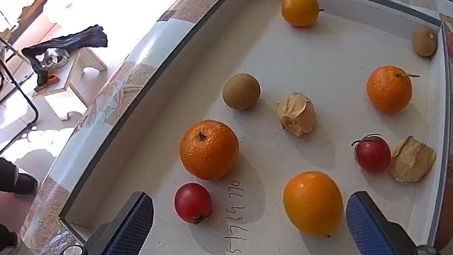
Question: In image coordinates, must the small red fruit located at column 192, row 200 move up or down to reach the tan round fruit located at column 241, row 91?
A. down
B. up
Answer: B

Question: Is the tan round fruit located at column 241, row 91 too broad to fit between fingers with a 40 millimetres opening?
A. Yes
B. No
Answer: B

